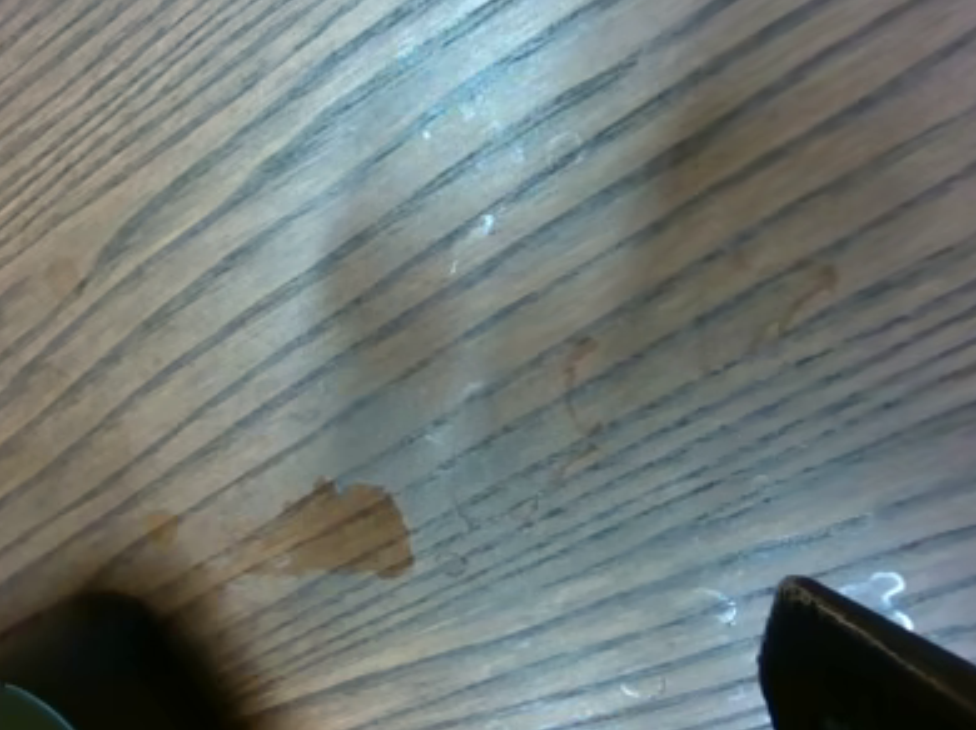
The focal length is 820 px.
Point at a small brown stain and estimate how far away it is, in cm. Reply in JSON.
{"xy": [336, 533], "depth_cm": 18.8}
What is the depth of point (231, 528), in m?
0.20
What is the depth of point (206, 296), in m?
0.18
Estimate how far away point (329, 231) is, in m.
0.17
